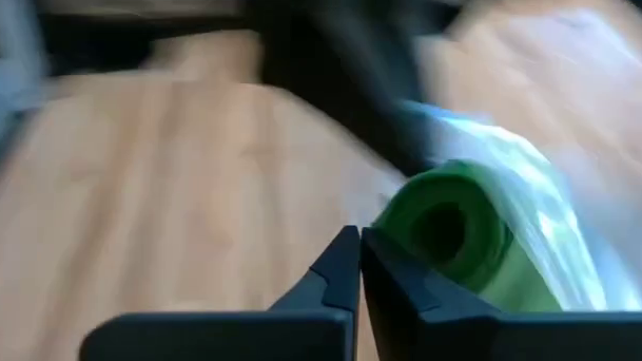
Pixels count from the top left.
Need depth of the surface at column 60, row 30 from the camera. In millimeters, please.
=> 420mm
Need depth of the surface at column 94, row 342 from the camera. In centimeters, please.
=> 3.6cm
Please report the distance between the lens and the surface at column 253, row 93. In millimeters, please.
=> 379mm
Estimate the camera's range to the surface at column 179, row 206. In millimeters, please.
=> 299mm
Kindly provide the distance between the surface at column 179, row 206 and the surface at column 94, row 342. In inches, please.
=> 11.1in
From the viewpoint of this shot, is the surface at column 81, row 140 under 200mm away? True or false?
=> false
